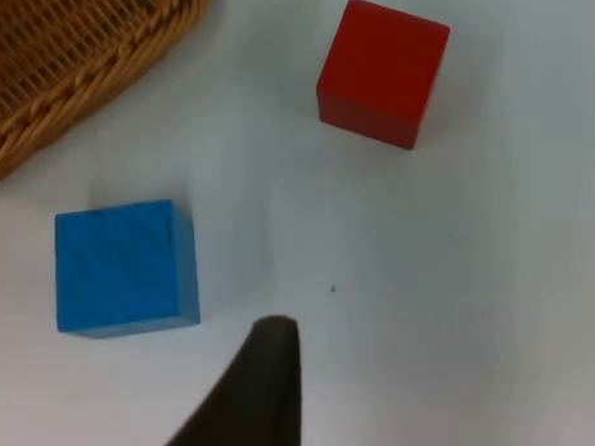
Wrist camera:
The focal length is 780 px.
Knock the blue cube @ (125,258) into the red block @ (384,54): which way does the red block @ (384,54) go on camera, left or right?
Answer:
right
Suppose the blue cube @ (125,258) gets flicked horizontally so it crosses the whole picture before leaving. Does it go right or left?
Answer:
right
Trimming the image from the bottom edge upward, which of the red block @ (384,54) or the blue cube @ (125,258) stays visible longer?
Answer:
the red block
